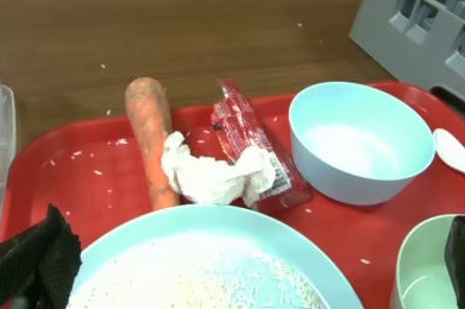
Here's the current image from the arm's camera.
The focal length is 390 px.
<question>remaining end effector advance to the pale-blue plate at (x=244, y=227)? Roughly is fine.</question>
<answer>Estimated 5 in.</answer>
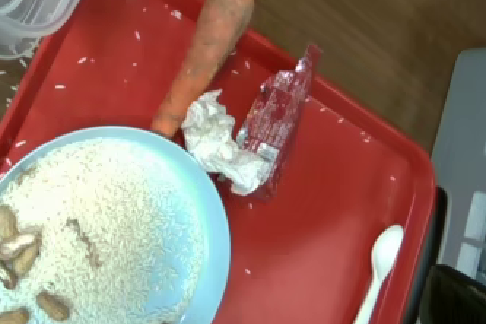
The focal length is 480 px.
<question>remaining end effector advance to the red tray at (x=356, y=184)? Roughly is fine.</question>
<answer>Estimated 12 in.</answer>
